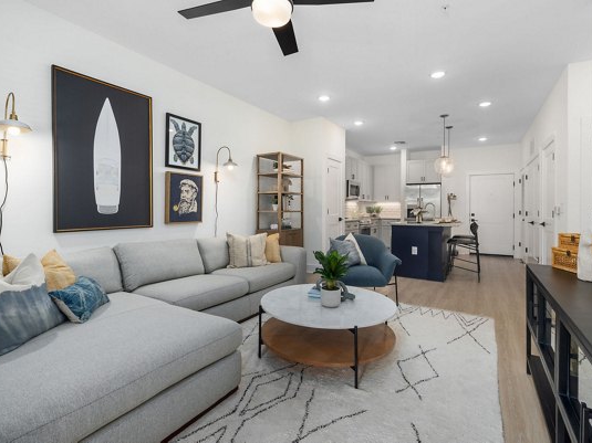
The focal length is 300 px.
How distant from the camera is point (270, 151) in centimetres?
501

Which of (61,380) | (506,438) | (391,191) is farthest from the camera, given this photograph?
(391,191)

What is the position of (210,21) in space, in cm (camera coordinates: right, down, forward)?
(-73, -172, 260)

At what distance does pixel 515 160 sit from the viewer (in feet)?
22.9

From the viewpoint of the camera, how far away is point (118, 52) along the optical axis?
9.78 feet

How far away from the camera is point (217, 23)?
2628mm

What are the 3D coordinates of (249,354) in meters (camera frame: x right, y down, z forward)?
(-0.36, 1.03, 2.36)

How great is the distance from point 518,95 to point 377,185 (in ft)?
14.3

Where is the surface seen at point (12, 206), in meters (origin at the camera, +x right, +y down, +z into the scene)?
(-2.14, -0.12, 2.31)

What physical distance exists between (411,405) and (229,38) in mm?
3279

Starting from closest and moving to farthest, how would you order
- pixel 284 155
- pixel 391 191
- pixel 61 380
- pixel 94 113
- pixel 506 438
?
pixel 61 380
pixel 506 438
pixel 94 113
pixel 284 155
pixel 391 191

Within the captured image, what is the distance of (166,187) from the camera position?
3.42m

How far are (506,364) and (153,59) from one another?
430 centimetres

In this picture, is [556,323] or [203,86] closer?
[556,323]

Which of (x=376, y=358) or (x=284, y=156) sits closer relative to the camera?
(x=376, y=358)

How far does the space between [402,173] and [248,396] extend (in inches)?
278

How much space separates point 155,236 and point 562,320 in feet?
11.1

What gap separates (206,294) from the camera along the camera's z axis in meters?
2.60

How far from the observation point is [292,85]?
3.91 metres

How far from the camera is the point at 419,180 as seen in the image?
7602mm

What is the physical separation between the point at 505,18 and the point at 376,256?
2.57 metres

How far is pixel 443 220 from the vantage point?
539 cm

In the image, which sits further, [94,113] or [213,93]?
[213,93]
